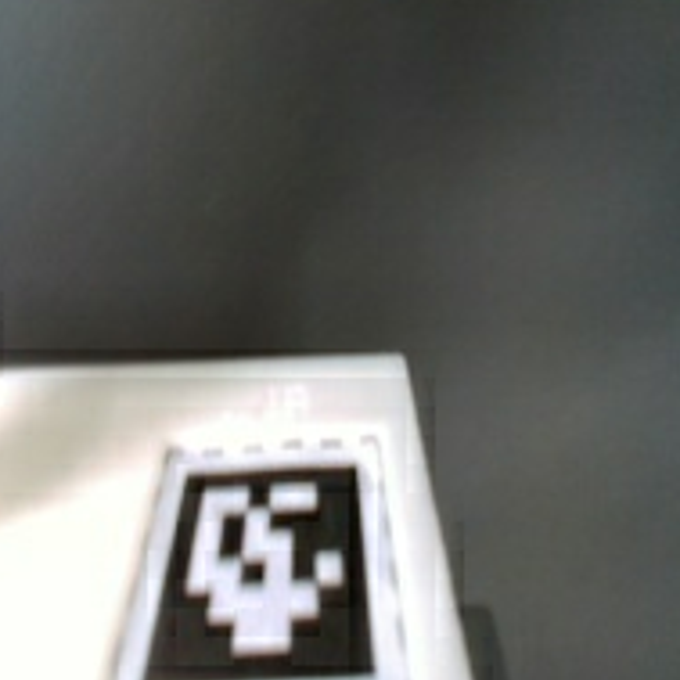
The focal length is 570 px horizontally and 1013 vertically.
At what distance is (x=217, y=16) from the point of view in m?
0.108

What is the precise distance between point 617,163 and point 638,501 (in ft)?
0.156

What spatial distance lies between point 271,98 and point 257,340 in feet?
0.095

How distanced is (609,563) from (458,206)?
6.5 centimetres

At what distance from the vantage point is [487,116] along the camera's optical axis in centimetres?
11.5

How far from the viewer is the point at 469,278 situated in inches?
4.82

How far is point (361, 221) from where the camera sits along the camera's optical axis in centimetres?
11.8

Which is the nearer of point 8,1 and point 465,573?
point 8,1

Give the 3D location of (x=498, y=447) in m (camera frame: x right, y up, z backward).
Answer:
(0.036, -0.014, -0.131)

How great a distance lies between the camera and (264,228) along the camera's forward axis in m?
0.117

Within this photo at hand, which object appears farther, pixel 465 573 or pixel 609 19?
pixel 465 573

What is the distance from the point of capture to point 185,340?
12.1 cm

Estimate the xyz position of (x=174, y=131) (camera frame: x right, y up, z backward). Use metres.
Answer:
(-0.033, 0.023, -0.112)

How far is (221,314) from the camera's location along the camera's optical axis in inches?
4.73

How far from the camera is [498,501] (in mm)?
134

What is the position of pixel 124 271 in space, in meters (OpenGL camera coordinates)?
(-0.045, 0.008, -0.117)

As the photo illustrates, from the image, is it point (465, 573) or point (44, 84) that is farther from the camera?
point (465, 573)

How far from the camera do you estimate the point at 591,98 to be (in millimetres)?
116

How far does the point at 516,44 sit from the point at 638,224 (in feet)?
0.116

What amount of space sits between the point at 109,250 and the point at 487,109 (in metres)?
0.078

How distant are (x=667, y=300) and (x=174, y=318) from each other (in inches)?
4.19
